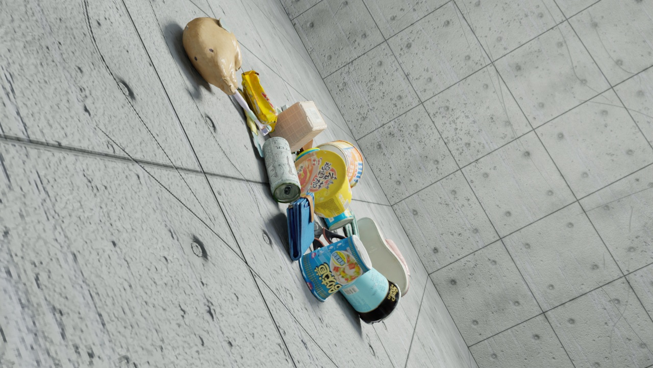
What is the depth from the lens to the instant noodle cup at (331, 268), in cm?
86.4
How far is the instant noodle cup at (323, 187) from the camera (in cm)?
108.2
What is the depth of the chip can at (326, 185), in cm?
120.4
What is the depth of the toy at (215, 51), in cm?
87.7
